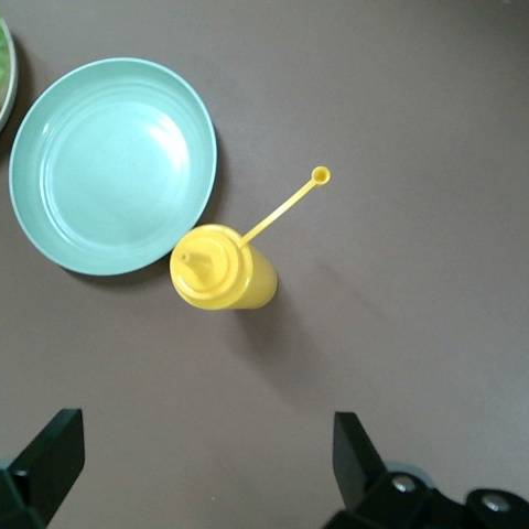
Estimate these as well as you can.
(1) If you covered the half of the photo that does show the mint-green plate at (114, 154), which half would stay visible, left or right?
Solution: right
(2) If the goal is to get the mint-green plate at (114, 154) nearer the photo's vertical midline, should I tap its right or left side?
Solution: left
